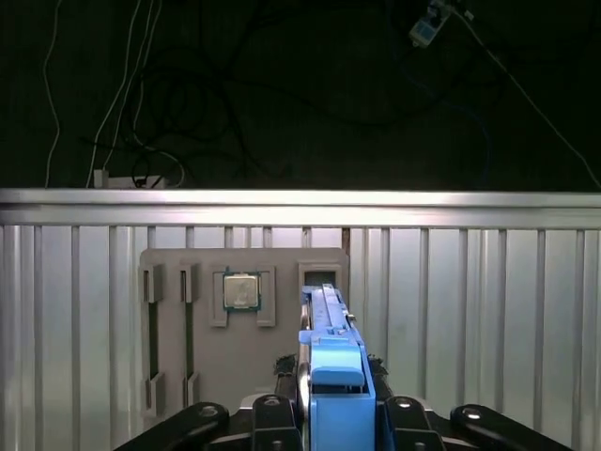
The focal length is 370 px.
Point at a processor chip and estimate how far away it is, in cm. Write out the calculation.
Position in the image: (240, 287)
Edges: (223, 291), (258, 291)
Apparent span = 258 − 223 = 35 px
Real span ≈ 3.4 cm
Distance = focal length × real span ÷ apparent span = 370 × 3.4 ÷ 35 = 35.9 cm
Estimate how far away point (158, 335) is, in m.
0.372
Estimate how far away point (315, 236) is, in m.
0.377
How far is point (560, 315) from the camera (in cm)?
37.6
